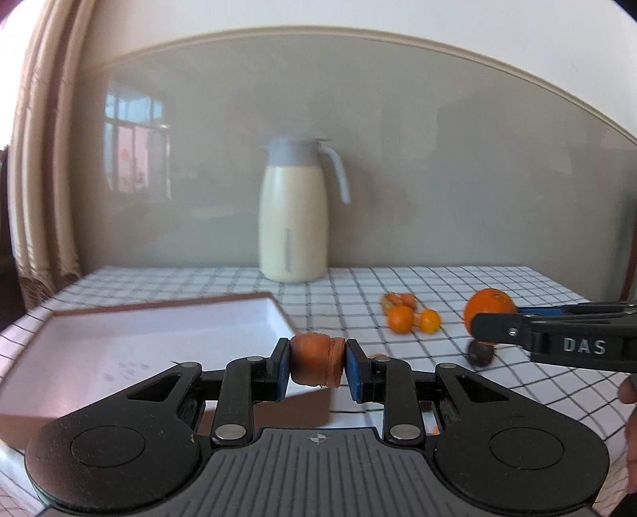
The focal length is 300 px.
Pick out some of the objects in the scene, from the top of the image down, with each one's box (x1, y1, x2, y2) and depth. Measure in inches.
- cream thermos jug: [259, 138, 350, 282], 20.8 in
- dark purple fruit: [467, 340, 495, 367], 12.1 in

